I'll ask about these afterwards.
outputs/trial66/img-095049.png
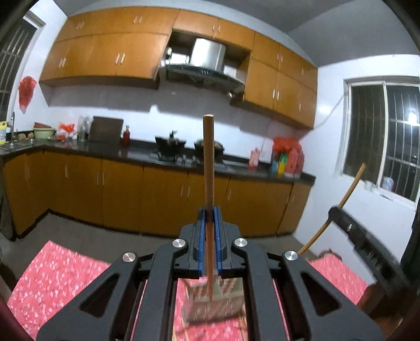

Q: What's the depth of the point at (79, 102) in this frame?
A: 139 cm
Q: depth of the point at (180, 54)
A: 156 cm
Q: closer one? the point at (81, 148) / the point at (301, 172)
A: the point at (81, 148)
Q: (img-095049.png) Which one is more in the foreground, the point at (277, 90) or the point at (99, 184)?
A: the point at (99, 184)
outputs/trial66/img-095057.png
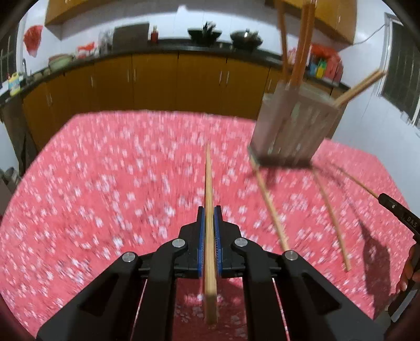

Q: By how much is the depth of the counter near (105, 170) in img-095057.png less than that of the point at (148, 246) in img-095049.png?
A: 107 cm
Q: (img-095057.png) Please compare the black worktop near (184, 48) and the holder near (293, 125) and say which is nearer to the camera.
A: the holder
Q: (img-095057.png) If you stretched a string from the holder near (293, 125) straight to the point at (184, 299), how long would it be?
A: 26 cm
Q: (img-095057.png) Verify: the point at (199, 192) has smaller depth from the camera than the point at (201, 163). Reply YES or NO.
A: YES
